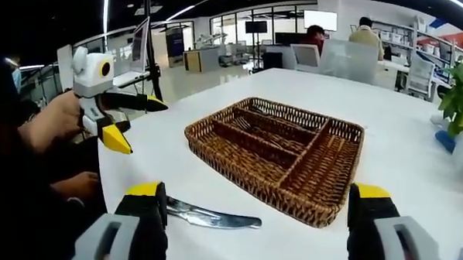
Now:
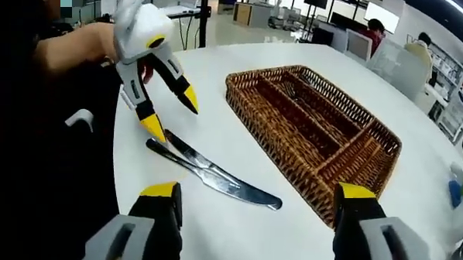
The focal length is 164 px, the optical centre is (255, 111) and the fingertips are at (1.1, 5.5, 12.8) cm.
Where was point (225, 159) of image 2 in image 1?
[203, 199]
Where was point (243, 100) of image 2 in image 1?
[202, 146]
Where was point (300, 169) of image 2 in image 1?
[264, 187]
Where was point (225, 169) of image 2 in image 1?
[205, 208]
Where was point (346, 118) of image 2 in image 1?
[300, 129]
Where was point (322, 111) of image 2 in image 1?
[277, 132]
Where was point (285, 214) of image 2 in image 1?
[266, 229]
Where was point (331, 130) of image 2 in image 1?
[291, 145]
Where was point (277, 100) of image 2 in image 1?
[233, 137]
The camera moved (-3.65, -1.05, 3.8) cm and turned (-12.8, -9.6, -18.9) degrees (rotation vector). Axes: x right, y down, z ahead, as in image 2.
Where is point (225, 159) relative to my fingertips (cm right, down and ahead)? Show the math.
In image 1: (203, 199)
Lens distortion: too large to triangulate
Depth by eye ≈ 24.0 cm
Right of the camera ≈ -4.6 cm
Down from the camera ≈ 7.2 cm
Offset = (right, down, depth) - fingertips = (-4.6, 7.2, 24.0) - (1.1, 5.5, 12.8) = (-5.7, 1.7, 11.2) cm
Would closing now pinch that exact spot? no
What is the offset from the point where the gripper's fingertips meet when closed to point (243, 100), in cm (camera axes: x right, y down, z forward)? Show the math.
In image 1: (202, 146)
Lens distortion: too large to triangulate
Depth by eye ≈ 28.4 cm
Right of the camera = (x - centre x) * depth / focal length = (243 - 255) * 28.4 / 164 = -2.1 cm
Down from the camera = (y - centre y) * depth / focal length = (100 - 111) * 28.4 / 164 = -1.9 cm
Offset = (right, down, depth) - fingertips = (-2.1, -1.9, 28.4) - (1.1, 5.5, 12.8) = (-3.2, -7.4, 15.6) cm
Would closing now pinch that exact spot? no
